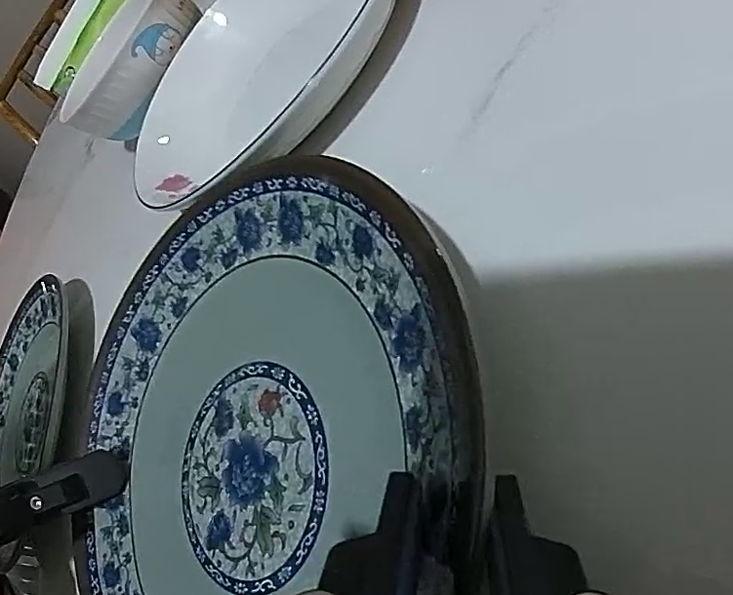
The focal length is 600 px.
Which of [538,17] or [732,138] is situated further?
[538,17]

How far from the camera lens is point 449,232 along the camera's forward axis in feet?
0.542

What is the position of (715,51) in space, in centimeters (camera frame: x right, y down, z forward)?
(8.8, -6.6, 12.7)

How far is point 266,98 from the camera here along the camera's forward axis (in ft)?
0.904

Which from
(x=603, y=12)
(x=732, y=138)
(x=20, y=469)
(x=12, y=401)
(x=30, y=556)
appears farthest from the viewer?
(x=12, y=401)

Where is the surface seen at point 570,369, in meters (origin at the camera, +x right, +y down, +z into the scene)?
(0.045, 0.016, 0.126)

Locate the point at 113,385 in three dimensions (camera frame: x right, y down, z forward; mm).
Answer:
(-106, 35, 233)

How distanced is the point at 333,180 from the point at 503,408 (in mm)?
76

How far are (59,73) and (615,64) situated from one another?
53.3 centimetres

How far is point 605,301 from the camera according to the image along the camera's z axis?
0.126 meters

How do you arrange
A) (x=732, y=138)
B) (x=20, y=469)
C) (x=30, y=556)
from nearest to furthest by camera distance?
(x=732, y=138) → (x=30, y=556) → (x=20, y=469)

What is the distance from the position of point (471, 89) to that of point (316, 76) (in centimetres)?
5.3

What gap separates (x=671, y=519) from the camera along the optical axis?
0.326 feet

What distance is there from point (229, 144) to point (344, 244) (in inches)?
5.89

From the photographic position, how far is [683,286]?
11.4 cm

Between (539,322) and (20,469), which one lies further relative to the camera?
(20,469)

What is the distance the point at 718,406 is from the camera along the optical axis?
101 millimetres

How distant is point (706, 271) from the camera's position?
0.112 m

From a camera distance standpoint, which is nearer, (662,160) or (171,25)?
(662,160)

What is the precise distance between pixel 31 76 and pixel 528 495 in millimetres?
1773

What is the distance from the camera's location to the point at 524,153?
0.517 ft

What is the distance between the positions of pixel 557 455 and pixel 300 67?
0.215 metres

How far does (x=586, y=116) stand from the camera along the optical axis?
0.148 meters
